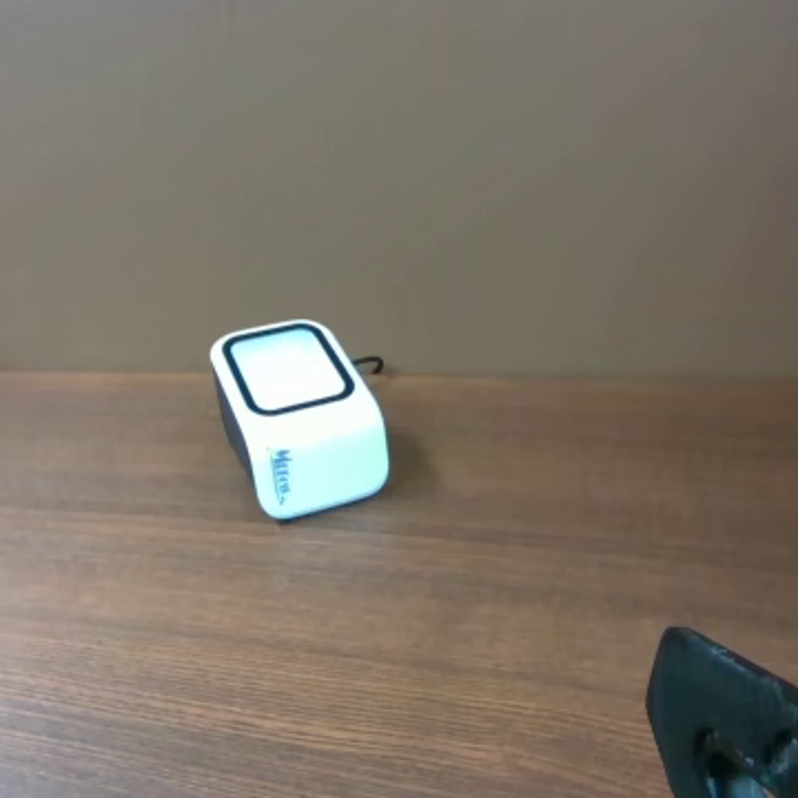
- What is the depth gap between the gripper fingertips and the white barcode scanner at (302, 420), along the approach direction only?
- 0.327 meters along the approach axis.
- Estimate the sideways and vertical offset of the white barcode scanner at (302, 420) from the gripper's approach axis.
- Move 0.003 meters to the left and 0.126 meters down.
